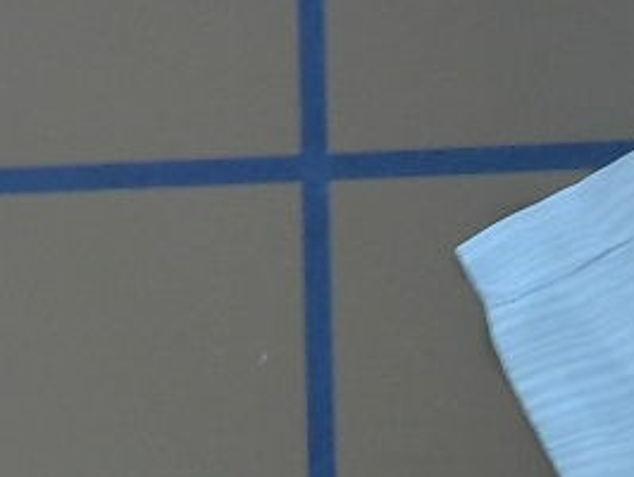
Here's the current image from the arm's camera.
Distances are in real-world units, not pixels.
Q: How far apart, point to point, are the spot at pixel (175, 58) and the spot at pixel (601, 320)?
A: 17.8 centimetres
Q: Distance of the spot at pixel (549, 354) from the lens?
A: 39.5 centimetres
Q: In this photo, does the spot at pixel (523, 127) lie less than 30 centimetres from the point the shot was taken from? Write 1 for yes and 0 for no.
A: 0
Q: What's the camera depth reading for the spot at pixel (601, 320)?
A: 39.6 centimetres
Q: Estimate the distance from the camera to the spot at pixel (625, 96).
A: 40.4 centimetres
Q: Distance, the spot at pixel (184, 1) to the spot at pixel (625, 96)?
A: 16.2 centimetres
Q: Give an estimate of the distance between the spot at pixel (523, 127) and the spot at pixel (263, 122).
A: 9.3 centimetres
Q: How far from the camera would you say the spot at pixel (263, 122) is?
A: 40.2 centimetres
